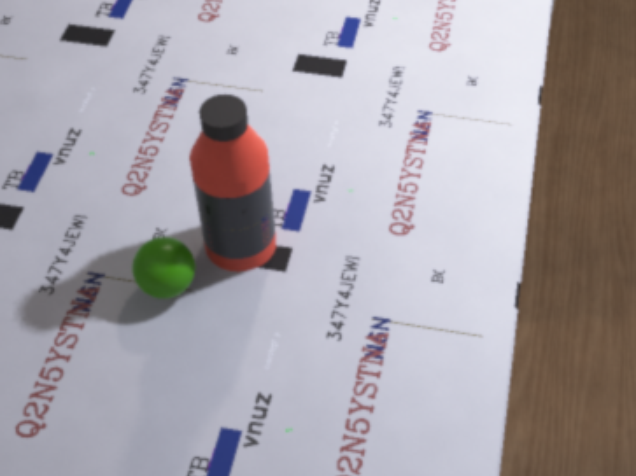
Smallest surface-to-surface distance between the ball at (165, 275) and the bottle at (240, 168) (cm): 1.5 cm
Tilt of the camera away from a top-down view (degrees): 39°
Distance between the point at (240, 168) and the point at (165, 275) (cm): 9.4 cm
